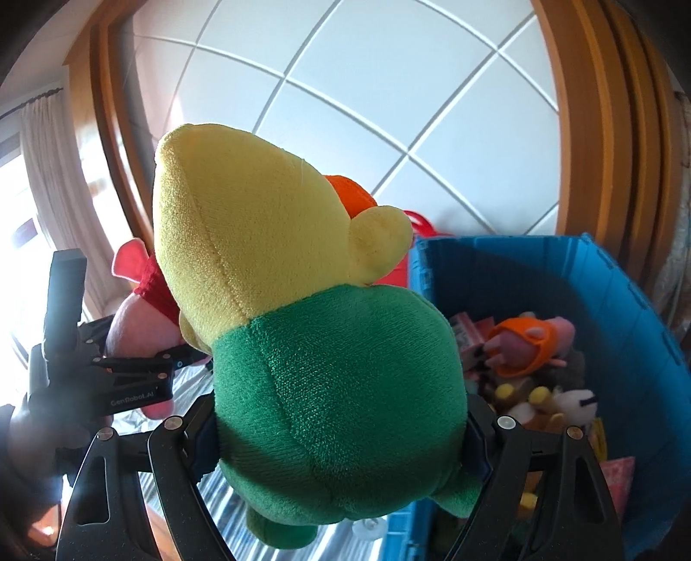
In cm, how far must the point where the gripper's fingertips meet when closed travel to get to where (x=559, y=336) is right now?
44.1

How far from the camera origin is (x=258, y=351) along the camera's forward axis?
73mm

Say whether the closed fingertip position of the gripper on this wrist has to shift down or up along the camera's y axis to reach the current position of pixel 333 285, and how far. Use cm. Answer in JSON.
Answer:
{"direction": "up", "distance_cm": 4.0}

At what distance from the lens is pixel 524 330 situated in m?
0.337

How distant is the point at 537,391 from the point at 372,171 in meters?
0.667

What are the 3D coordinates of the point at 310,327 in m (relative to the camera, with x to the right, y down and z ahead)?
(-0.008, 0.009, 0.074)

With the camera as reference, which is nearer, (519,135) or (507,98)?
(507,98)

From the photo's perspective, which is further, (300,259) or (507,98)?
(507,98)

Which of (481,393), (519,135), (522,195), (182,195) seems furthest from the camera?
(522,195)

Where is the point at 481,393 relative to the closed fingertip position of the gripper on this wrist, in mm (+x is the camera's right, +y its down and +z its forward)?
(230, 125, 244)

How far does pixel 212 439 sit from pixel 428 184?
756 millimetres

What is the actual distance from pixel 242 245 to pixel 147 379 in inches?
5.29

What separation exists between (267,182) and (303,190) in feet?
0.039

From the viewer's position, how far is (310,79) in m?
0.567

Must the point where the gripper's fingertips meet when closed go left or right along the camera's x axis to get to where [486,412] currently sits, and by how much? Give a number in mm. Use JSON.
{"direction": "right", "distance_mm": 50}

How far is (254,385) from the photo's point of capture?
0.234 feet

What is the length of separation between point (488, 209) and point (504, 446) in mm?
766

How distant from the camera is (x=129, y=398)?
0.396 feet

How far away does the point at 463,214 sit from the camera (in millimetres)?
690

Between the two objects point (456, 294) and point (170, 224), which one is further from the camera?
point (456, 294)

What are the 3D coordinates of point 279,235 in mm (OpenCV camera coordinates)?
(-18, -17, 75)

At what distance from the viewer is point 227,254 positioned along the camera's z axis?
72mm

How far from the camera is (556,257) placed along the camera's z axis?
1.424 ft

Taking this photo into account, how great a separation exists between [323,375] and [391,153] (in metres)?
0.724

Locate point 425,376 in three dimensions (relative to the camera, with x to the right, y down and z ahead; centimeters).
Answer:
(2.5, 2.4, 7.4)

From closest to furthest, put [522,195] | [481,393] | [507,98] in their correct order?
[481,393] → [507,98] → [522,195]

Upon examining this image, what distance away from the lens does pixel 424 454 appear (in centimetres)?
6.8
